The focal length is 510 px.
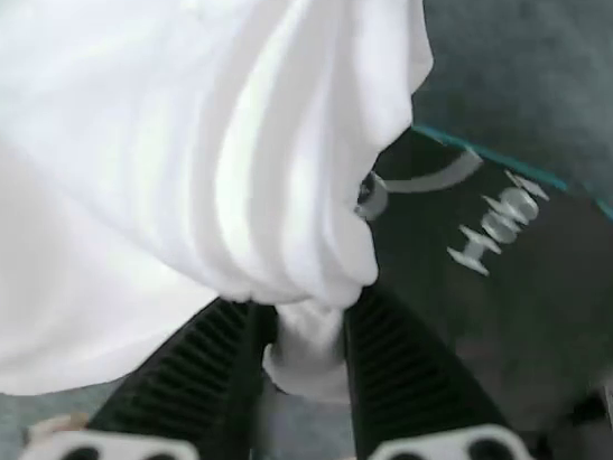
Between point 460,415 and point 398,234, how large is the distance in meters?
0.159

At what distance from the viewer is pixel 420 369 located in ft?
0.316

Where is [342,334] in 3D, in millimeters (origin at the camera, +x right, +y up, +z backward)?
(8, -24, -116)

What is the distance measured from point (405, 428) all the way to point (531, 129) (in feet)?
0.754

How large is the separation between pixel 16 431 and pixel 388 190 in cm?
25.3

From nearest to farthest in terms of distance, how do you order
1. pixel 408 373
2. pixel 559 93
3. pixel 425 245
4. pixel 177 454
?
pixel 177 454 < pixel 408 373 < pixel 425 245 < pixel 559 93

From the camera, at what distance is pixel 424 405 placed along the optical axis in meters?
0.088

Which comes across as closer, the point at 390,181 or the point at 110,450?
the point at 110,450

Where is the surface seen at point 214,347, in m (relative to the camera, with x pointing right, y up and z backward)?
(-0.018, -0.024, -0.102)

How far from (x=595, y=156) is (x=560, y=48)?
0.061 meters

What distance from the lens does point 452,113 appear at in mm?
265

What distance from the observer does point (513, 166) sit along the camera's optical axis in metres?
0.273

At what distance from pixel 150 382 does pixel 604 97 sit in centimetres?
27.3

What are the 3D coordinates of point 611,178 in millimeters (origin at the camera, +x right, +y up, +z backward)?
(168, 28, -279)

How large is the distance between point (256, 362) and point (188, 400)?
0.019 metres

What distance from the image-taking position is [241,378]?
0.096 meters

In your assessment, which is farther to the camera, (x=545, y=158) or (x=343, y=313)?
(x=545, y=158)

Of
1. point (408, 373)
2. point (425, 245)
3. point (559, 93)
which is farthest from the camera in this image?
point (559, 93)

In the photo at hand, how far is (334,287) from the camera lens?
0.109m

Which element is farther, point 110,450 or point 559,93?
point 559,93

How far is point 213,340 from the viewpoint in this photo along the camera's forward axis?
0.342 feet

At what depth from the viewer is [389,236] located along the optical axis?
9.45 inches

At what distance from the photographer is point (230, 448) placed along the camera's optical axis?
88 millimetres
